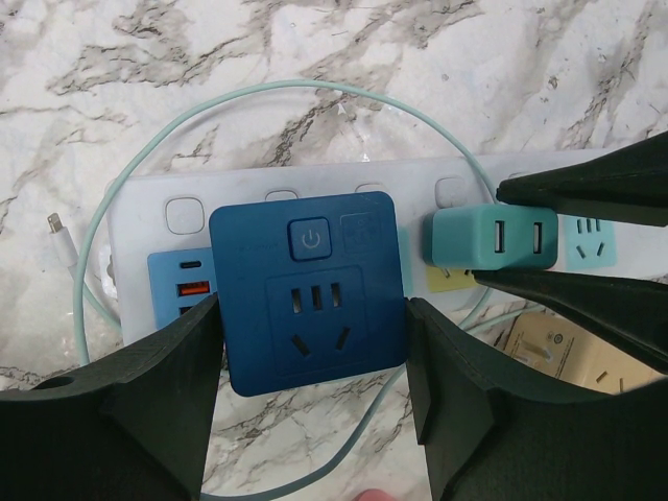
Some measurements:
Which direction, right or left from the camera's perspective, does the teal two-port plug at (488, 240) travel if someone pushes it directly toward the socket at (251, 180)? Left.
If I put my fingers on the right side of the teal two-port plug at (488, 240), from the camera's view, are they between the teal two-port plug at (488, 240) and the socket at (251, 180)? No.
